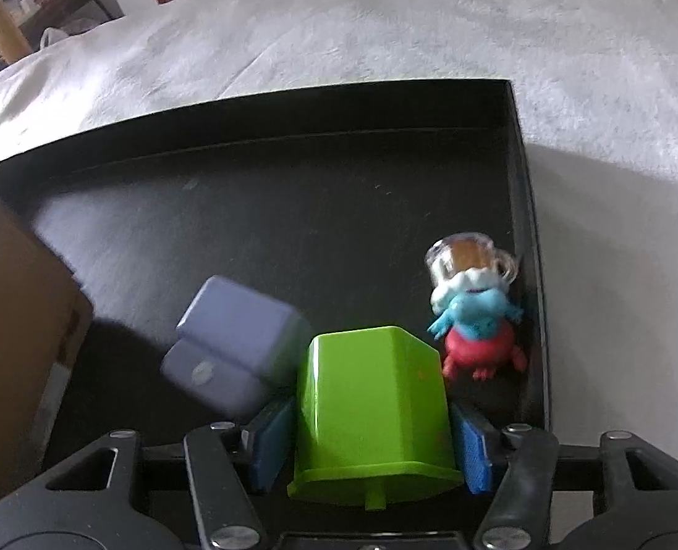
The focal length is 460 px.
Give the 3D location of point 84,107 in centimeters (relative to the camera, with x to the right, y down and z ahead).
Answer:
(-28.4, -18.8, 43.0)

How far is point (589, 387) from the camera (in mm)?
159

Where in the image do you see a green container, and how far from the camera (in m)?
(372, 407), 0.116 m

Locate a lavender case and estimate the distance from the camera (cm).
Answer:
(233,345), 16.0 cm

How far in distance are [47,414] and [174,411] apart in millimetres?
74

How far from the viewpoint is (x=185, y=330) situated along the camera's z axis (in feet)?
0.553

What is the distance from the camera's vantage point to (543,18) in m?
0.322

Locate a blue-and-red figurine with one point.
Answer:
(474,315)

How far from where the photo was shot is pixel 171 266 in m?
0.246

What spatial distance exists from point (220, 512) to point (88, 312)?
0.207 m

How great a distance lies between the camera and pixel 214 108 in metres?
0.270

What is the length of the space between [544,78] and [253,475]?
0.305 metres

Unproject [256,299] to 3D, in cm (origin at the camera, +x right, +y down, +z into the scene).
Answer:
(-3.0, 0.9, 16.8)

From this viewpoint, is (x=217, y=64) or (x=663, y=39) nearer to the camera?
(x=663, y=39)

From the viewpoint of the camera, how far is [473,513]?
0.464 feet

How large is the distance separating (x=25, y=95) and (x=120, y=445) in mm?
721

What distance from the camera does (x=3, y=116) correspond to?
0.540 m

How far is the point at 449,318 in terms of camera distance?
18.0 cm

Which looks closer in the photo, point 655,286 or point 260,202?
point 655,286

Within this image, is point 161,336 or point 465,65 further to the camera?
point 465,65
